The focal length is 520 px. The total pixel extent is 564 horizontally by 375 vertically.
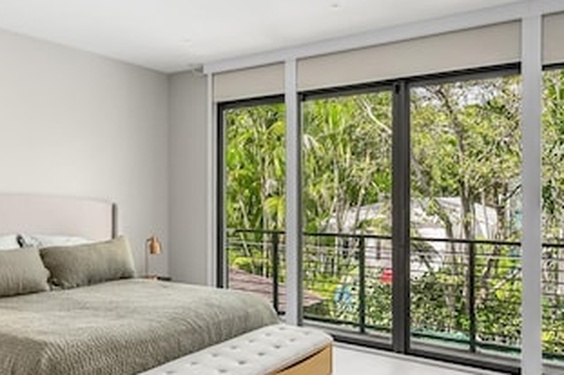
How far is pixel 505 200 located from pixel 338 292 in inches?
67.7

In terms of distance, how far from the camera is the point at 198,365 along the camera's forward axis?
8.47ft

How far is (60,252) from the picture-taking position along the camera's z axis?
3.89 meters

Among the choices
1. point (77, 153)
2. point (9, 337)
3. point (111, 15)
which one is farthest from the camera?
point (77, 153)

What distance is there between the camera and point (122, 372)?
2.46 metres

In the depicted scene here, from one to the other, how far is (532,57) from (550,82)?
1.22m

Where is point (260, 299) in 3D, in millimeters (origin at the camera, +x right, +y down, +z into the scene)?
(-147, 755, 3469)

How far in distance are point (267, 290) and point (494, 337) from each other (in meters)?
2.18

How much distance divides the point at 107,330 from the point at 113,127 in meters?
2.89

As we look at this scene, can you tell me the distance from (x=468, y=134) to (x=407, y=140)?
0.93 meters

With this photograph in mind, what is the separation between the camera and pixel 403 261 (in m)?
4.17

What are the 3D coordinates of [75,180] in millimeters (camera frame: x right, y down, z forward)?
(-1861, -58, 4701)

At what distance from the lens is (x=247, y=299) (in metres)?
3.39

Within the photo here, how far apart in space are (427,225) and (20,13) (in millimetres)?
3658

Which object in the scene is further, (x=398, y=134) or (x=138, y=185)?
(x=138, y=185)

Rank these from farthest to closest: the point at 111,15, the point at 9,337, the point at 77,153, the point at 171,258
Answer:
the point at 171,258 → the point at 77,153 → the point at 111,15 → the point at 9,337

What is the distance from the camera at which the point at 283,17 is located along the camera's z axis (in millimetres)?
3938

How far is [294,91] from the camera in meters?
4.68

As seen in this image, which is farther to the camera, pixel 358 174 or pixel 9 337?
pixel 358 174

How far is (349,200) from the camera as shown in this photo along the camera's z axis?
511 cm

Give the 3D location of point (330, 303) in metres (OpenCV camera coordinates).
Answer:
(0.47, 1.13, 5.03)

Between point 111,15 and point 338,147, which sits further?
point 338,147

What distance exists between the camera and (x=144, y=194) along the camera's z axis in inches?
211
